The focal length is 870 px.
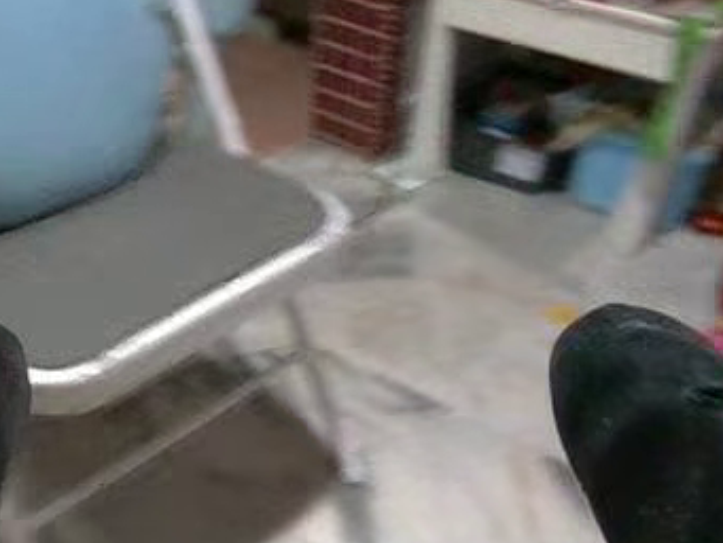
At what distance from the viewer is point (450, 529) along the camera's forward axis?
1.02m

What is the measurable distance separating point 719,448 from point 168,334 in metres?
0.64

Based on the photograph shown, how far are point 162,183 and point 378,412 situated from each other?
0.47 meters

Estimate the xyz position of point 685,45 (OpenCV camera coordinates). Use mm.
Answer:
(451, -316, 1296)

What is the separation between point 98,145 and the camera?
806mm

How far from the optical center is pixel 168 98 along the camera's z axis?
876 mm

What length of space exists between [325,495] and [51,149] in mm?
531

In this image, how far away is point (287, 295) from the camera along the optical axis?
784mm

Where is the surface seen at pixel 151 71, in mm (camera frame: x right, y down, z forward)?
(-207, -196, 836)

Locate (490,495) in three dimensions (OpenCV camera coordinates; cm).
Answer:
(15.6, 27.7, 107.4)

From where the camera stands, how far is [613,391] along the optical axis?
92 millimetres

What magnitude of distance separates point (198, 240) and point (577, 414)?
2.324ft

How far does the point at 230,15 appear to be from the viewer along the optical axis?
1.01 meters

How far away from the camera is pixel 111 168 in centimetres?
82.5

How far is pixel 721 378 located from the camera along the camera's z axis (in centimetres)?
8.1

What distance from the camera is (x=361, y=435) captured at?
113.0cm
